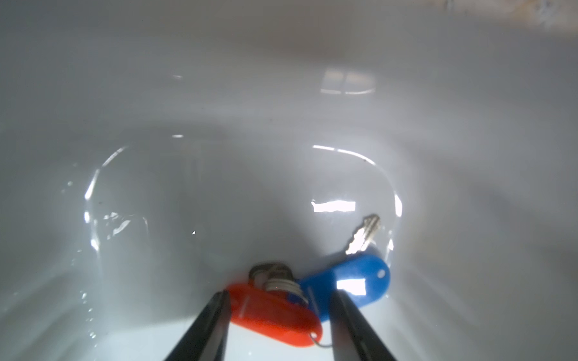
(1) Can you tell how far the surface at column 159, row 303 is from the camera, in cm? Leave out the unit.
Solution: 9
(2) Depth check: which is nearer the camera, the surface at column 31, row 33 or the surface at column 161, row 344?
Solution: surface at column 31, row 33
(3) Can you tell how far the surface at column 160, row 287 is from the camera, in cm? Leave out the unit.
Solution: 9
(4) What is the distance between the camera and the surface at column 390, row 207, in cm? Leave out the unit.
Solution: 10
